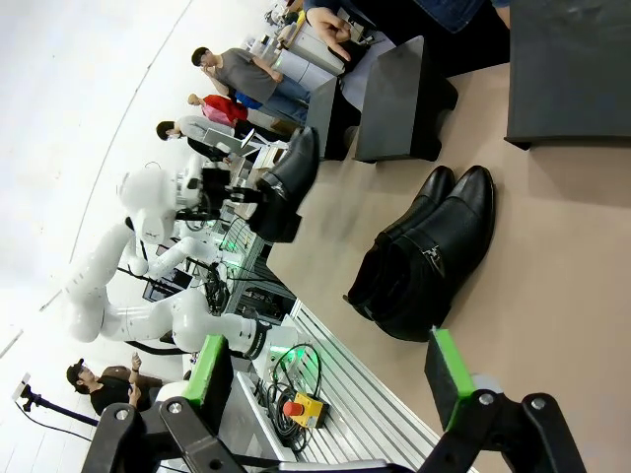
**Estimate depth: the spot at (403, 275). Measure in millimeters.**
It's 467 mm away.

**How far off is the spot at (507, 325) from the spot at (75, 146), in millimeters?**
I'd say 3692 mm.

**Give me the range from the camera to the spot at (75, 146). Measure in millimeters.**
The camera is 2872 mm from the spot at (75, 146).

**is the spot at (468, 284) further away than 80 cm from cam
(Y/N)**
N

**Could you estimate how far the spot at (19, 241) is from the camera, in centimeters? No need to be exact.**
Maybe 289 cm.

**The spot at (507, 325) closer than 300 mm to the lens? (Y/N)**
N

